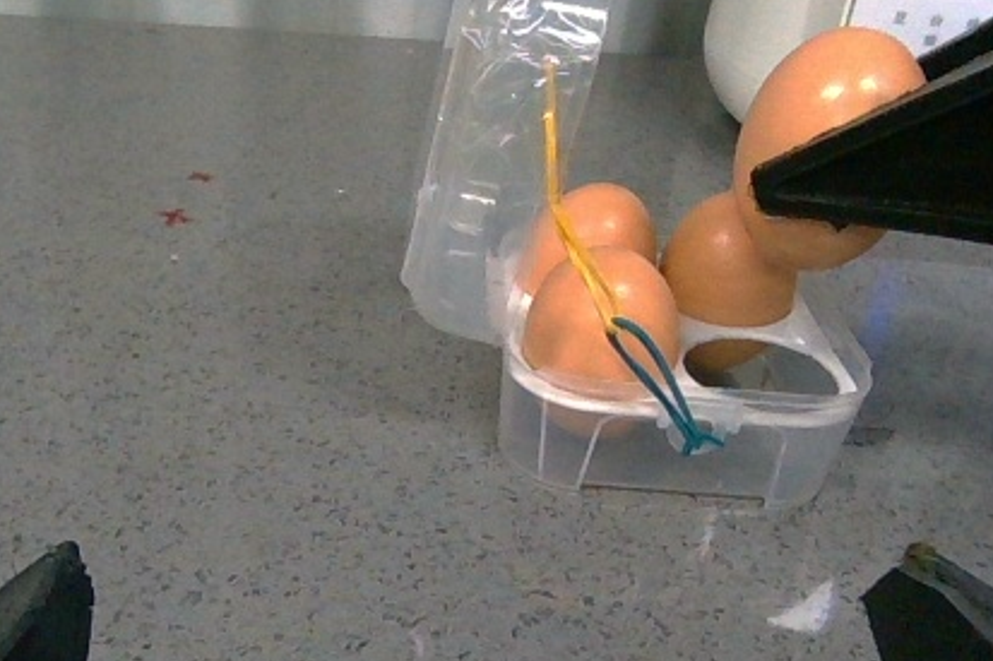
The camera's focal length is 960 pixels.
**Question:** Estimate depth: the egg @ (842, 73).
**Answer:** Roughly 226 mm from the viewpoint.

**Question:** Where is the egg @ (842, 73) left-right relative to the gripper fingers, and how far?
**Answer:** 98 mm to the right, roughly.

